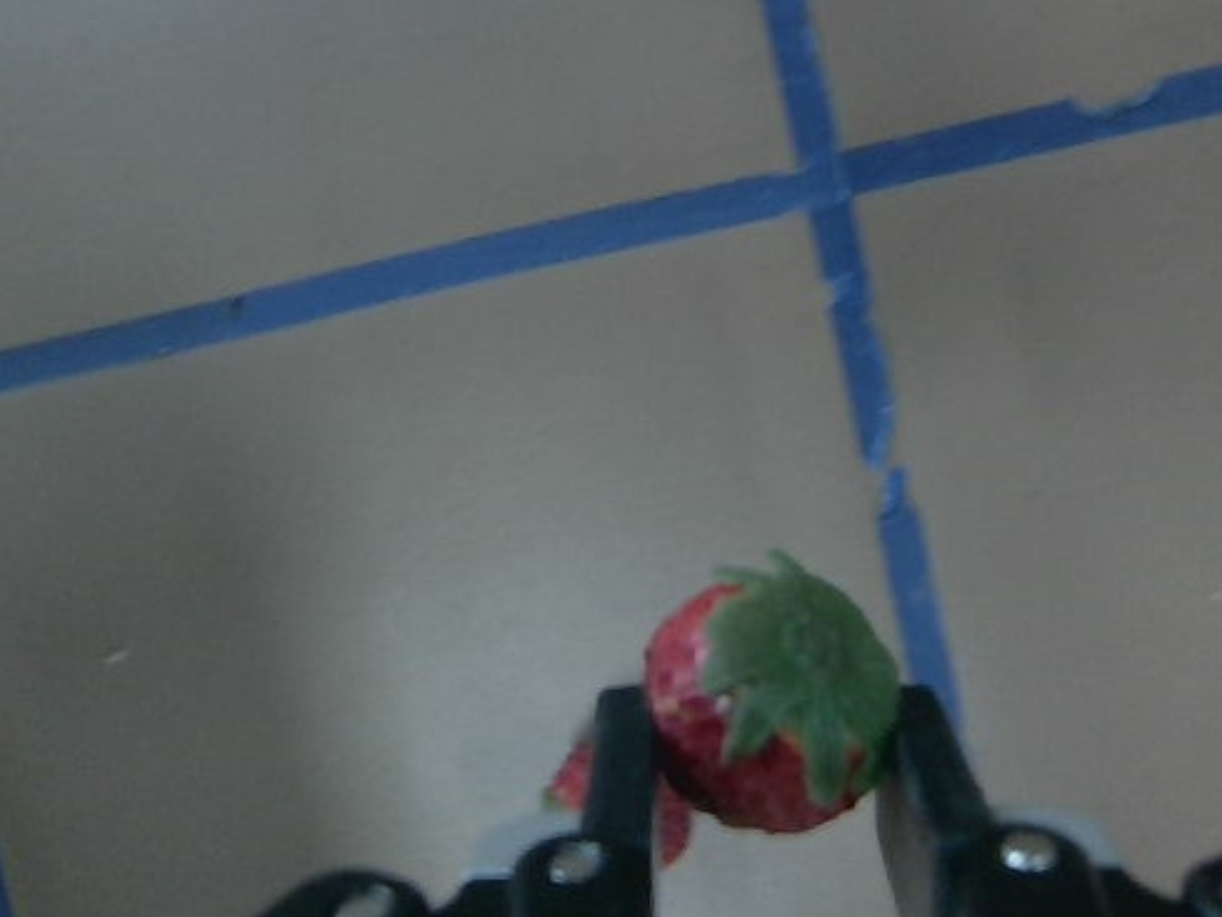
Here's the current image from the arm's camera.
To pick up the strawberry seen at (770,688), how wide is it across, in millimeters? Around 34 mm across.
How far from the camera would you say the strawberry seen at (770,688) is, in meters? It's 0.15 m away.
